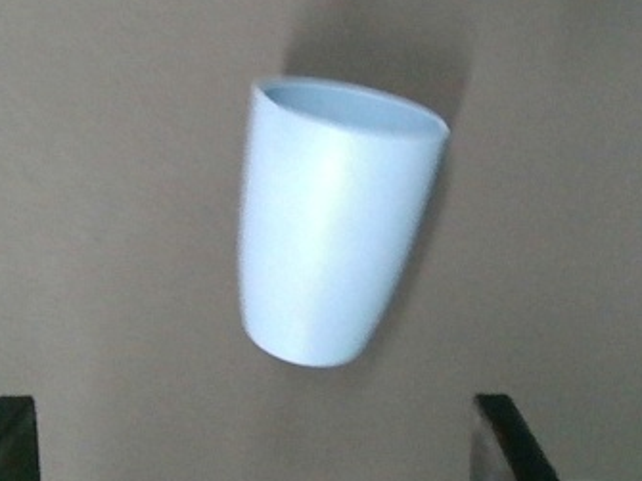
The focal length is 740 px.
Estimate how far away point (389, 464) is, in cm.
37.5
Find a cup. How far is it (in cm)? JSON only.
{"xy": [342, 156], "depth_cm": 26.2}
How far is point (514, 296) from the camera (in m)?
0.359
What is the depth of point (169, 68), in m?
0.330
